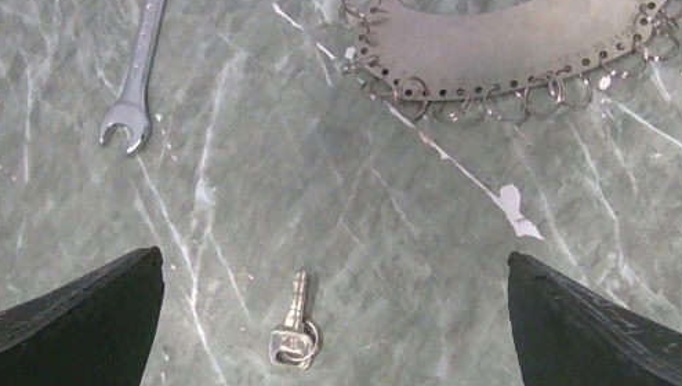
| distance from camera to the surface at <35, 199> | 39.2 cm |
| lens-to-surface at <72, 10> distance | 41.4 cm |
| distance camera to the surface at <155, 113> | 38.0 cm |
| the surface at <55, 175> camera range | 39.1 cm |
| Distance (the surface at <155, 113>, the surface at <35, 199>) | 9.9 cm |
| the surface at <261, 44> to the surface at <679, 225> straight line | 25.4 cm |
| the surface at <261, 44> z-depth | 36.9 cm |
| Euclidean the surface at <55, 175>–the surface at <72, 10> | 11.7 cm |
